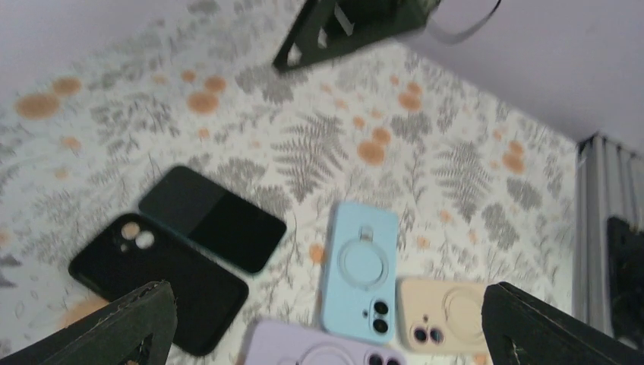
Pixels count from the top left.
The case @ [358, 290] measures 7.9 cm across.
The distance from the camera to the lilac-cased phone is 29.7 cm.
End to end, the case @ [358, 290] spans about 14.7 cm.
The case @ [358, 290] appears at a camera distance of 34.2 cm.
